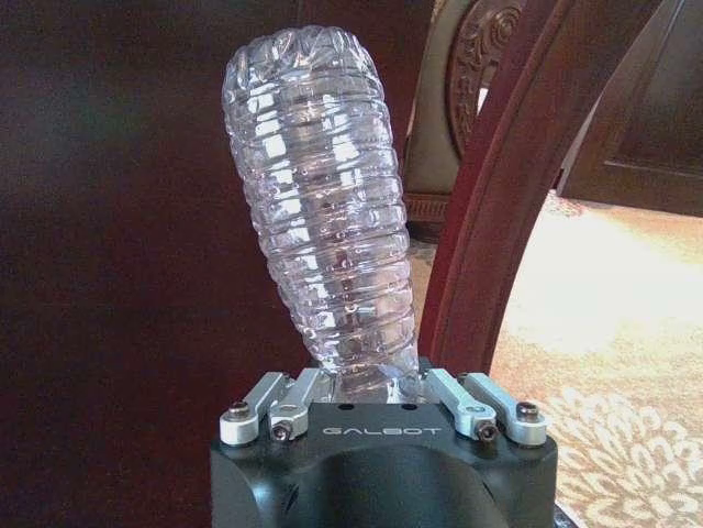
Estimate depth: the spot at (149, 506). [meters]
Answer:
0.46 m
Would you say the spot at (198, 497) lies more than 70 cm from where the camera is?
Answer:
No
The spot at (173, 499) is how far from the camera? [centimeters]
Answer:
47 cm
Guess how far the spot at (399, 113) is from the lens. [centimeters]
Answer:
64 cm
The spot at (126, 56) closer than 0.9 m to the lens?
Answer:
Yes
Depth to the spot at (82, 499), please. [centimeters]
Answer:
46 cm
